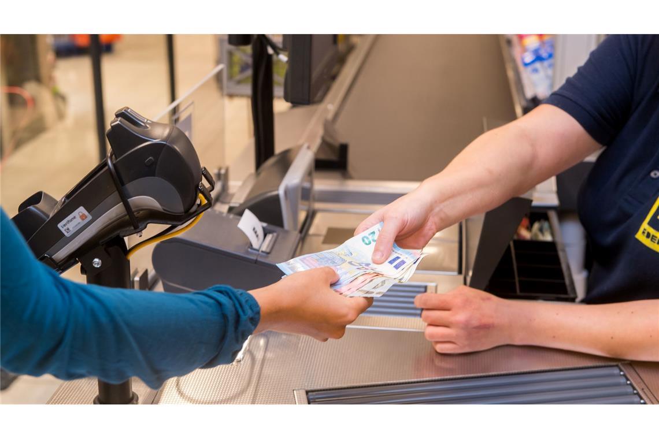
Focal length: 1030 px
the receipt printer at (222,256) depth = 1.36 m
